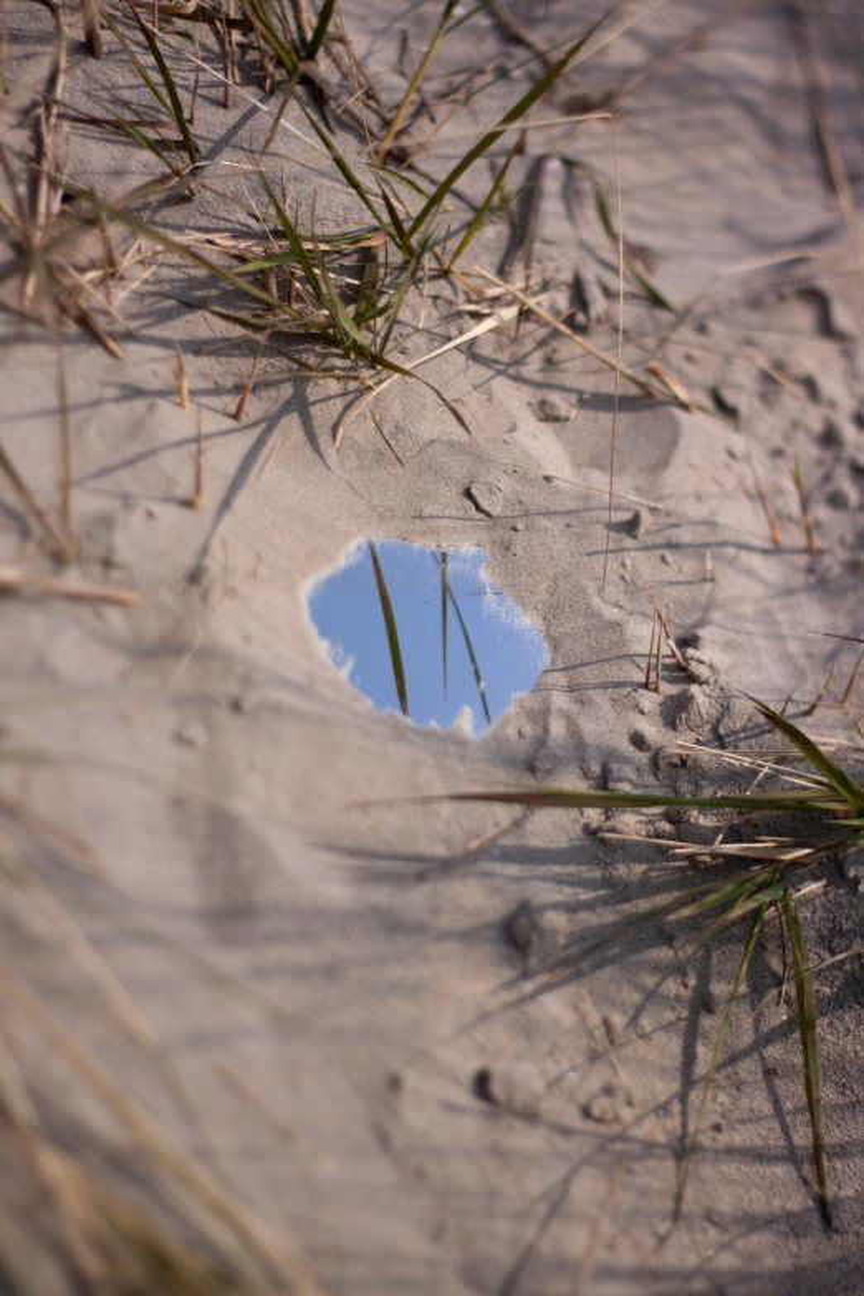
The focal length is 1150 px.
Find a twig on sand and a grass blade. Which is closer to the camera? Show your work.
Twig on sand: pixel (419, 361), depth ≈ 53.7 cm
Grass blade: pixel (651, 798), depth ≈ 42.9 cm
Comparison: 42.9 < 53.7
Closer: grass blade
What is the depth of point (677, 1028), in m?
0.429
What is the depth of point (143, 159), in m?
0.507
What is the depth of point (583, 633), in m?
0.497
